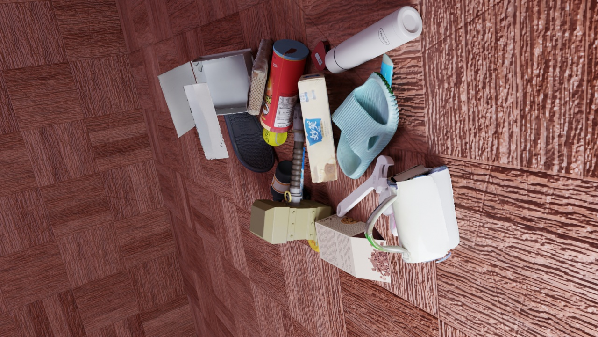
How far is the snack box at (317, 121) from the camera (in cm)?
90.3
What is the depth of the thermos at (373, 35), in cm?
76.8
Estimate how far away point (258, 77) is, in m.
1.044
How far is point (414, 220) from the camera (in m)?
0.659
